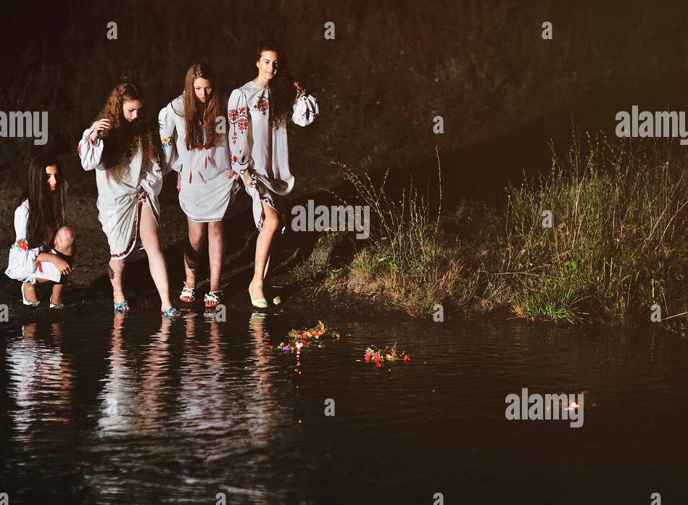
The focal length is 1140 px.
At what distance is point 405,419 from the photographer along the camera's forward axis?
658 cm

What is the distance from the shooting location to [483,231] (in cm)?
1275

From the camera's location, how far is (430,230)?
1237cm

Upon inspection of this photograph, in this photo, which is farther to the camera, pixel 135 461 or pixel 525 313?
pixel 525 313

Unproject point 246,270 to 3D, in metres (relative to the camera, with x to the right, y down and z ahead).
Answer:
(-1.03, 0.19, 12.07)

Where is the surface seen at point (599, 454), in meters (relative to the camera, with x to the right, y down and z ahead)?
(1.32, 1.04, 5.91)

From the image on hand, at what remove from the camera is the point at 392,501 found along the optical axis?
204 inches

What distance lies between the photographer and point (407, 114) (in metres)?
18.6

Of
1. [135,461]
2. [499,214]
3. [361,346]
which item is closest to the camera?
[135,461]

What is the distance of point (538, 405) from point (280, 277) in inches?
214

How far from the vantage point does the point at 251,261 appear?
40.8 ft

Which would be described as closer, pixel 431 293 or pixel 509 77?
pixel 431 293

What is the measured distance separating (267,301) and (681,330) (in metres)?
3.87

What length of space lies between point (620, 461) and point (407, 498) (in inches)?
49.1

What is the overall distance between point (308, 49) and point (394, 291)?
33.4ft

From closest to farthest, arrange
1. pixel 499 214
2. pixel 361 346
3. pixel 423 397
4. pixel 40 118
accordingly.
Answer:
pixel 423 397 → pixel 361 346 → pixel 499 214 → pixel 40 118

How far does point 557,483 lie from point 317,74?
14.9m

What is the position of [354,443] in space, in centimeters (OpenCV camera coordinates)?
(6, 101, 609)

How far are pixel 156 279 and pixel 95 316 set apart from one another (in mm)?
653

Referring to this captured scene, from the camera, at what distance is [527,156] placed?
15.7m

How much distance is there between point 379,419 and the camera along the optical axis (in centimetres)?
657

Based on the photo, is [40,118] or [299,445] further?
[40,118]

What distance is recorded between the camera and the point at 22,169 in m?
17.0
